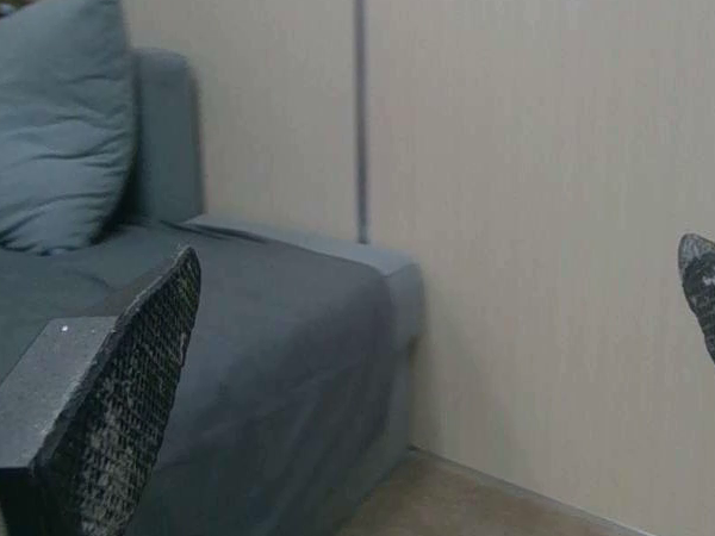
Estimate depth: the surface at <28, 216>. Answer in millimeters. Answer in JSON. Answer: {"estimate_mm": 1051}
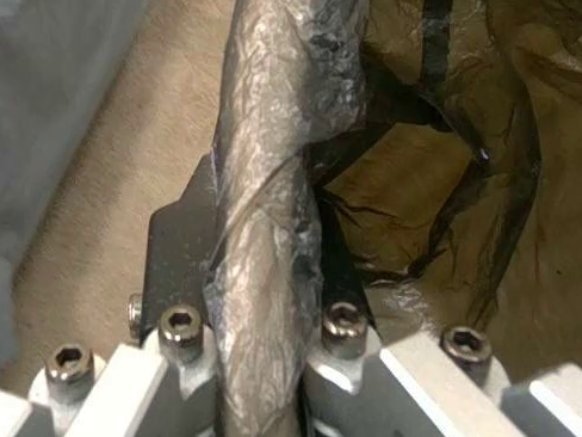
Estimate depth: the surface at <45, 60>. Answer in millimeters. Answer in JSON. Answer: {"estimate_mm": 455}
